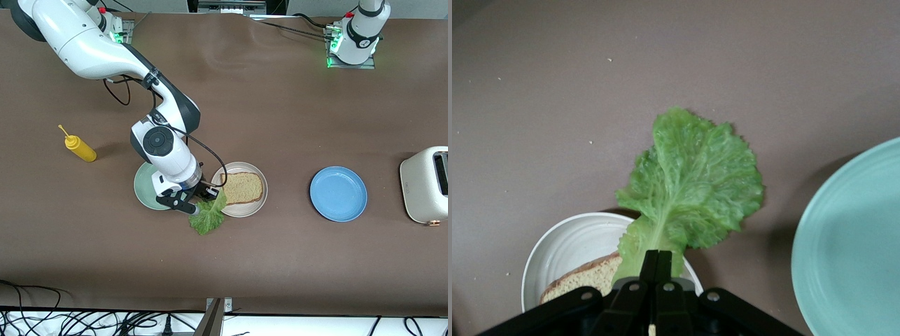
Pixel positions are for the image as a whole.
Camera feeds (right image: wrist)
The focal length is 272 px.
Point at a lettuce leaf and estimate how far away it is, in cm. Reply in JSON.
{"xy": [689, 183], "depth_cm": 22.6}
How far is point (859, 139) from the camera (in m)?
0.212
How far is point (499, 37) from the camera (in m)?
0.303
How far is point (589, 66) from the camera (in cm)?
27.4
